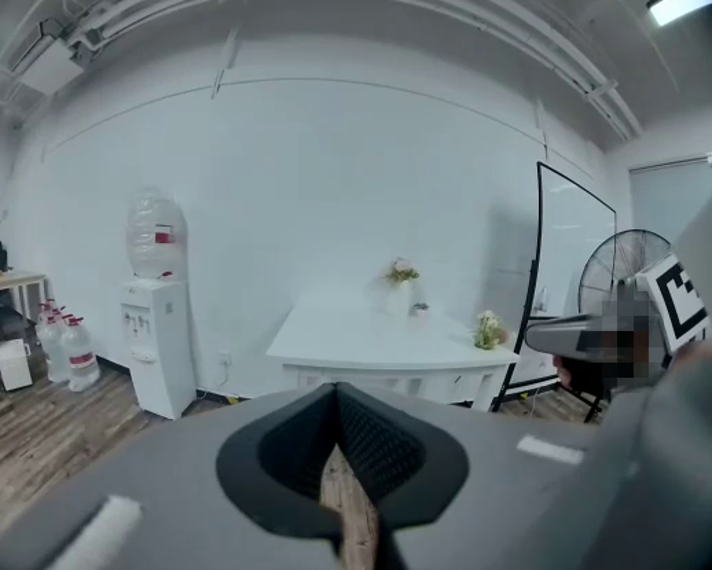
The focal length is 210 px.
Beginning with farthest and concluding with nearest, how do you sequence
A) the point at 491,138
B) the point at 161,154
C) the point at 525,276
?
the point at 525,276, the point at 491,138, the point at 161,154

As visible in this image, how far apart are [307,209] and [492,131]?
146.4cm

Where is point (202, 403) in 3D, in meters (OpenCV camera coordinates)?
(-1.042, 0.833, 1.100)

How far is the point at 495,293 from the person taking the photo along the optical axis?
1326 mm

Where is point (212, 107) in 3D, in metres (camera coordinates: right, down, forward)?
(-0.897, -1.153, 0.894)

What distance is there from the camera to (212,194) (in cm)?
98.8

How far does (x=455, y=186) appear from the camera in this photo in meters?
1.176

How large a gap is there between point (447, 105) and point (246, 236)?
5.183 feet

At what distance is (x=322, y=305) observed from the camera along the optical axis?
116.3 cm

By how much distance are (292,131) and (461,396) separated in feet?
7.037

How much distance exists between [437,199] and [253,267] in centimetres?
115.4

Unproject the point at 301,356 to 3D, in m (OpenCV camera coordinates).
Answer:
(-0.156, 0.209, 0.571)

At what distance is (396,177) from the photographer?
111.7 cm

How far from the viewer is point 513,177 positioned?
123.9 cm

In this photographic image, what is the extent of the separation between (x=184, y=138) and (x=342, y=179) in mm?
1088

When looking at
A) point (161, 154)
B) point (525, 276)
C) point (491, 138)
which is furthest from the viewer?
point (525, 276)

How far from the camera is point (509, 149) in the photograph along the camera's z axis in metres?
1.209

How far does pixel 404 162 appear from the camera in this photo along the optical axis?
3.646ft

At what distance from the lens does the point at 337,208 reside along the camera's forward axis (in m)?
1.096

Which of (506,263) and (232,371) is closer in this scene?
(232,371)

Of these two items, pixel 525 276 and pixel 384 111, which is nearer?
pixel 384 111

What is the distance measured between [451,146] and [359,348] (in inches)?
52.85

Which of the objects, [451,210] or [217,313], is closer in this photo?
[217,313]
